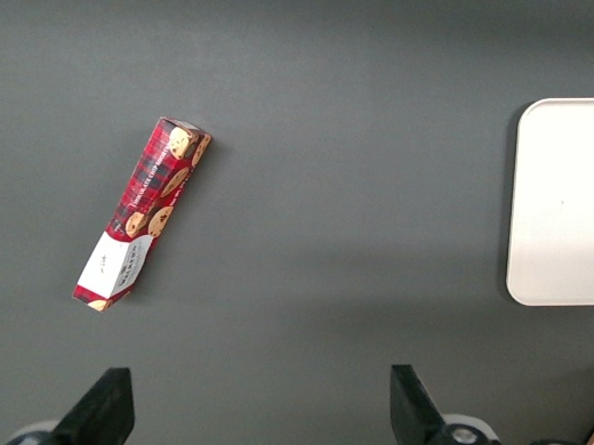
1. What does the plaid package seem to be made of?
Thin printed cardboard
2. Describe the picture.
A red plaid box with cookies pictured on it lies on a plain grey surface, with a pale tray partly in view at the right and two black gripper fingers at the bottom edge.
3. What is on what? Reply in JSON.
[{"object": "red cookie box", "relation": "on", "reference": "grey surface"}, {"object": "pale tray", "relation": "on", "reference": "grey surface"}]
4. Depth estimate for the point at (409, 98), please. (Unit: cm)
Roughly 51.8 cm
